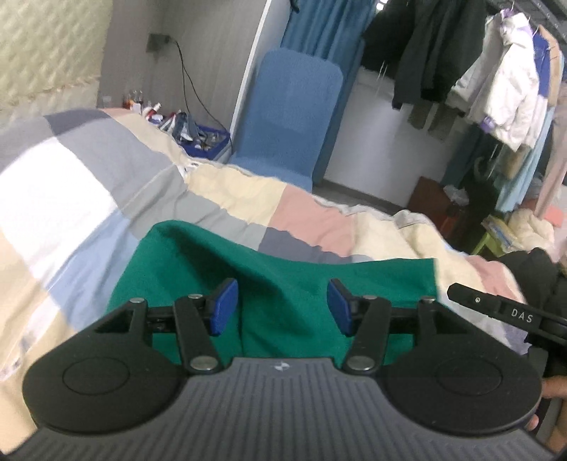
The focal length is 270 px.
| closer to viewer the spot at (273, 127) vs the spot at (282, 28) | the spot at (273, 127) |
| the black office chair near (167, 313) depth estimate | no black office chair visible |
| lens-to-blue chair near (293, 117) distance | 1.2 m |
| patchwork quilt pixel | (106, 170) |
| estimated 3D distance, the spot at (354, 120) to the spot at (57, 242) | 2.2 m |
